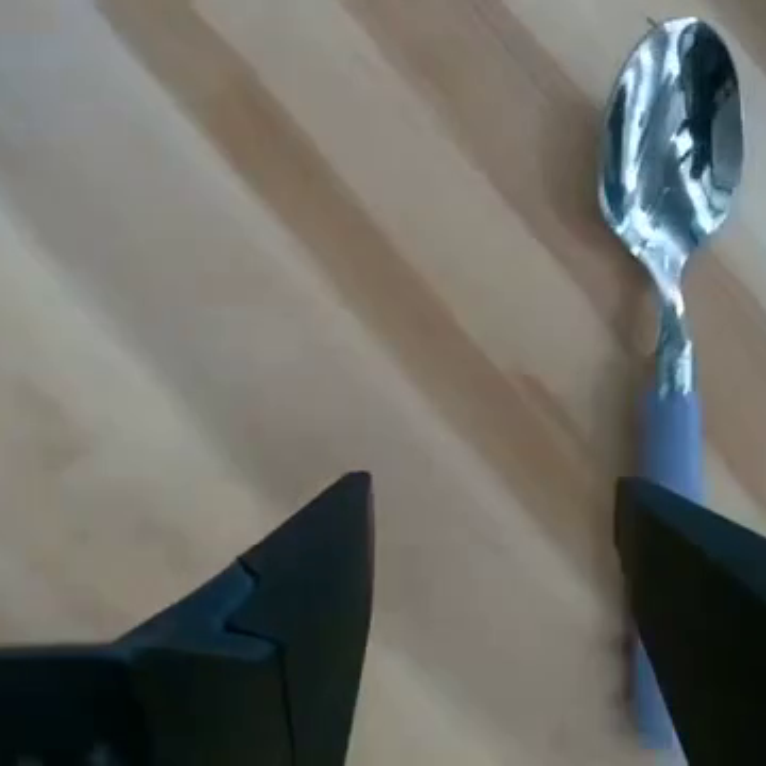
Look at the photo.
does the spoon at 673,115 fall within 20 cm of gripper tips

Yes.

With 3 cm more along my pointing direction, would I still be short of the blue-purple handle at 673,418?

Yes.

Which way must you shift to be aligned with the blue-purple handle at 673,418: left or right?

right

